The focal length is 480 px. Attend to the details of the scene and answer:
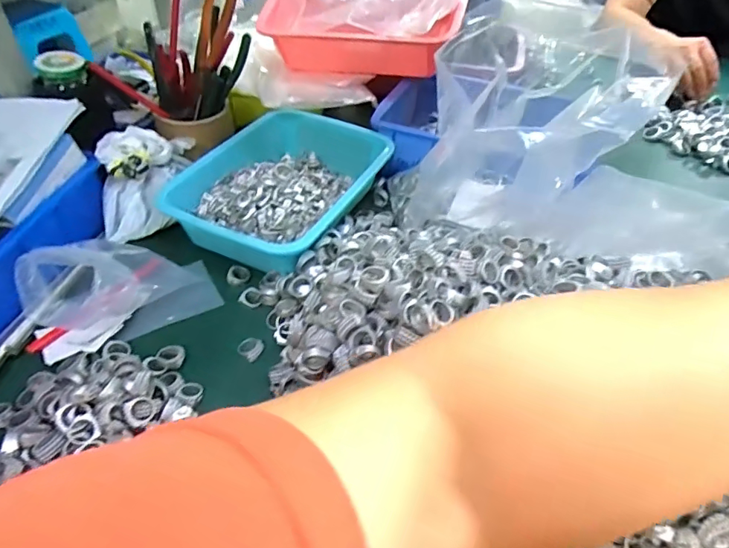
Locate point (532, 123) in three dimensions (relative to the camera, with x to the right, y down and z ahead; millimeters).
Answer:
(176, -157, 501)

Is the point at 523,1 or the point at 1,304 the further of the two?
the point at 523,1

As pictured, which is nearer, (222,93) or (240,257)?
(240,257)

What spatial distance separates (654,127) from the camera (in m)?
0.789

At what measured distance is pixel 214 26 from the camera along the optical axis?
1.969ft

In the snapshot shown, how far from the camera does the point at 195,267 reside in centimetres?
54.0

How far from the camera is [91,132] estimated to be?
561 millimetres

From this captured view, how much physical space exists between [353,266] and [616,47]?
77.0cm

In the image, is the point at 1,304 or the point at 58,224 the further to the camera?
the point at 58,224

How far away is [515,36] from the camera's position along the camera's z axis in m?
0.866

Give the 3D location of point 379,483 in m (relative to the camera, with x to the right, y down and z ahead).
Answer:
(0.004, 0.055, 0.125)

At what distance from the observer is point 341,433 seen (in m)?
0.135

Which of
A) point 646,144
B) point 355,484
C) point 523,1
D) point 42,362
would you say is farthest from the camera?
point 523,1

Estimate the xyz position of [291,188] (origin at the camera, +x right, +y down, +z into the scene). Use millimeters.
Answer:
(-82, -96, 537)

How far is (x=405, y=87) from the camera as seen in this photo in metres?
0.706

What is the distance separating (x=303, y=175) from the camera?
1.879 feet

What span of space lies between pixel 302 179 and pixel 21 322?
1.055 feet

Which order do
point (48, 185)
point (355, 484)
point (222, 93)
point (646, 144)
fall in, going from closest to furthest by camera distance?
point (355, 484) → point (48, 185) → point (222, 93) → point (646, 144)

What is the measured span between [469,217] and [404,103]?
0.886 ft

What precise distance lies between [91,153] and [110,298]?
207 mm

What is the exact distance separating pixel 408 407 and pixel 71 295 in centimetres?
50.9

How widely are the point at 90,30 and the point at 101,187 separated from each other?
194.0cm

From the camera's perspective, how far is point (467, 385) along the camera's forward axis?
0.149m
